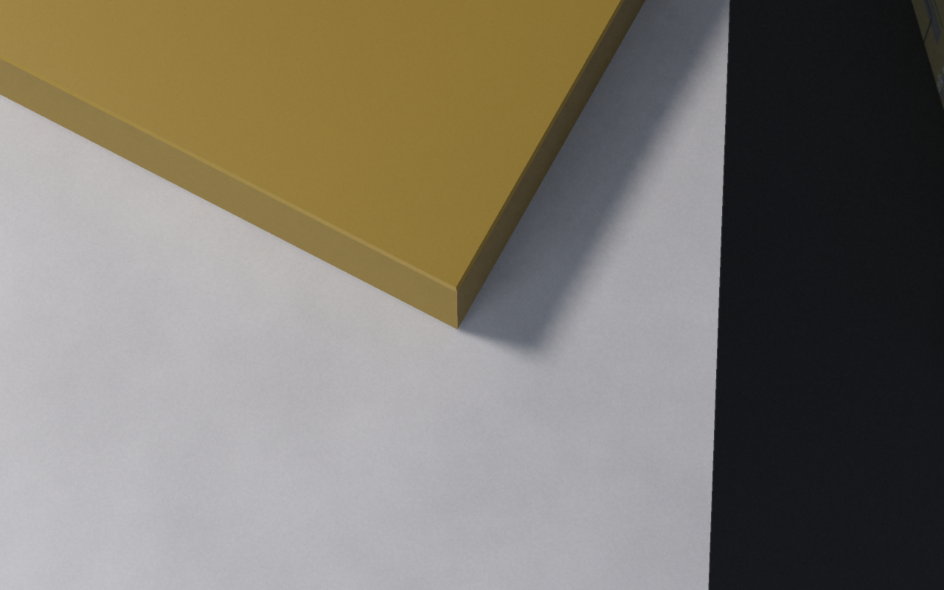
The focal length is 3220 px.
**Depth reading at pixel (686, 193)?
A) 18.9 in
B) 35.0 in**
B

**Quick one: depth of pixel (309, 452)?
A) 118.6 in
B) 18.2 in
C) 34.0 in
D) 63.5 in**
C

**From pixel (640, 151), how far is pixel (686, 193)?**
0.7 in

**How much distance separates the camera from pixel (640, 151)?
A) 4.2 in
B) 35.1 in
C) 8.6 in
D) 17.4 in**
B

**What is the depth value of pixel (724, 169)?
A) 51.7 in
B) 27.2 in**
A

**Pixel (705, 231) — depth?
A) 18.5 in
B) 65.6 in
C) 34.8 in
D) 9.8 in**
C

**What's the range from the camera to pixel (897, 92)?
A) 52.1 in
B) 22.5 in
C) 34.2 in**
A

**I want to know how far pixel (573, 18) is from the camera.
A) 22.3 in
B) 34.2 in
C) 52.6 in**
B

